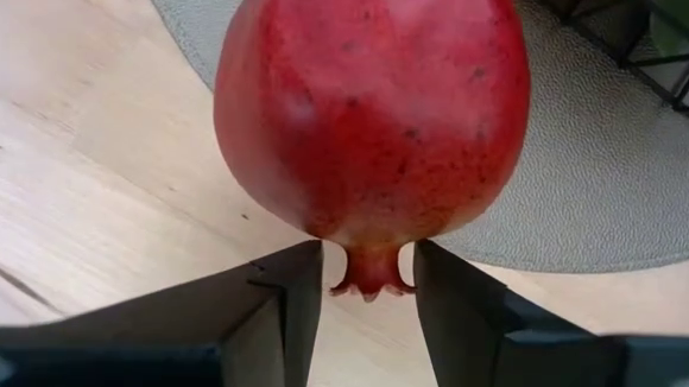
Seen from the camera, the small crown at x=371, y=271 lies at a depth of 4 in.
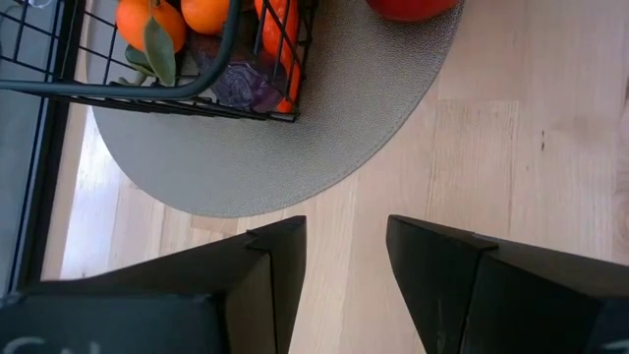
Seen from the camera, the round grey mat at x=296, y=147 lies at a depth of 10 in.
